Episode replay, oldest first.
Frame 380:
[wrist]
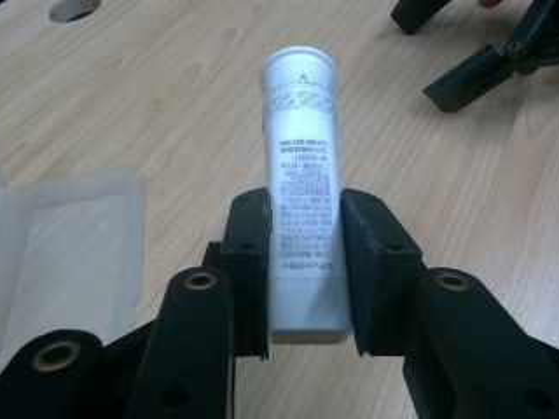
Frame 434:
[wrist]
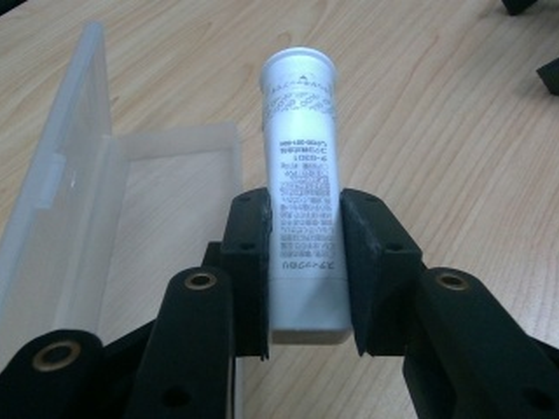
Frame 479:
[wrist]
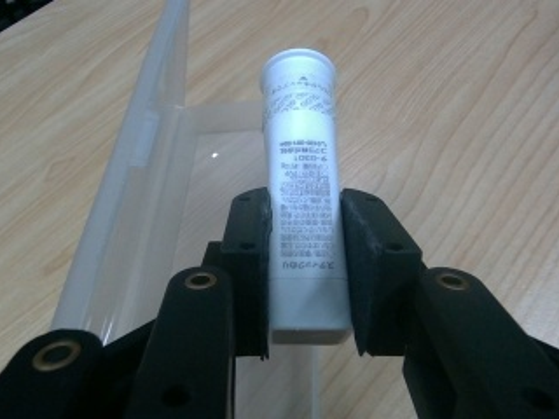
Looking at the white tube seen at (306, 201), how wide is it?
0.018m
